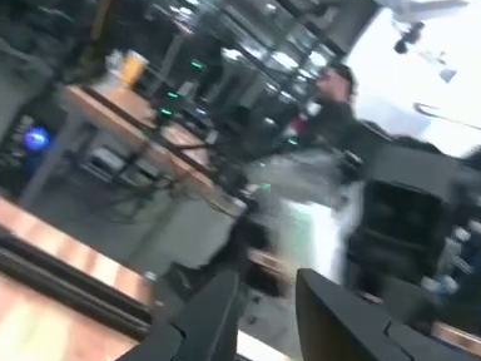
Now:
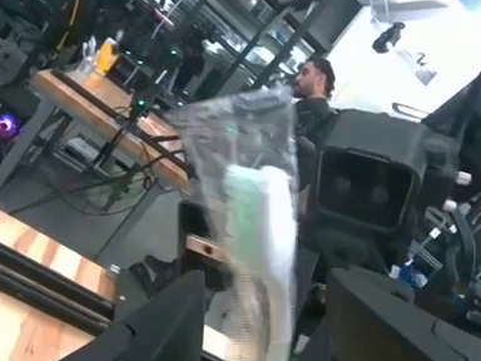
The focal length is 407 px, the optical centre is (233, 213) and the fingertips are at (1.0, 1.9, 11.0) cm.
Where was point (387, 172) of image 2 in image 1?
[422, 201]
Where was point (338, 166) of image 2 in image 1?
[381, 195]
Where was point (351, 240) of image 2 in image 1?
[392, 256]
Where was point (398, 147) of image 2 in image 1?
[433, 180]
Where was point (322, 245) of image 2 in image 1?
[366, 260]
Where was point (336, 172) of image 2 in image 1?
[379, 200]
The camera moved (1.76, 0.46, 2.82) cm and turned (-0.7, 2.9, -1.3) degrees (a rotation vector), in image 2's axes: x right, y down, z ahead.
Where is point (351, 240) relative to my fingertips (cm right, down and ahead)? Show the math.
In image 1: (392, 256)
Lens distortion: small
Corrected for the turn = (392, 256) rotated by (0.7, -2.9, 1.3) degrees = (368, 254)
Shift in x = 368 - 351 = 17 px
Pixels from centre = 368 - 233 = 135 px
Depth = (focal length * move right - pixels from centre * move ahead) / shift = (407 * 1.76 - 135 * 2.82) / 17 = (716.32 - 380.7) / 17 = 335.62 / 17 = 19.7 cm
Right of the camera = (x - centre x) * depth / focal length = (351 - 233) * 19.7 / 407 = 5.7 cm
Down from the camera = (y - centre y) * depth / focal length = (240 - 213) * 19.7 / 407 = 1.3 cm
From the fingertips = (right, down, depth) - fingertips = (5.7, 1.3, 19.7) - (1.0, 1.9, 11.0) = (4.7, -0.6, 8.7) cm
Would closing now pinch that exact spot? no
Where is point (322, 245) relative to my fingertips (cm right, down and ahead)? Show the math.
In image 1: (366, 260)
Lens distortion: small
Corrected for the turn = (366, 260) rotated by (0.7, -2.9, 1.3) degrees = (342, 257)
Shift in x = 342 - 322 = 20 px
Pixels from centre = 342 - 233 = 109 px
Depth = (focal length * move right - pixels from centre * move ahead) / shift = (407 * 1.76 - 109 * 2.82) / 20 = (716.32 - 307.38) / 20 = 408.94 / 20 = 20.4 cm
Right of the camera = (x - centre x) * depth / focal length = (322 - 233) * 20.4 / 407 = 4.5 cm
Down from the camera = (y - centre y) * depth / focal length = (245 - 213) * 20.4 / 407 = 1.6 cm
From the fingertips = (right, down, depth) - fingertips = (4.5, 1.6, 20.4) - (1.0, 1.9, 11.0) = (3.5, -0.3, 9.4) cm
Would closing now pinch that exact spot? no
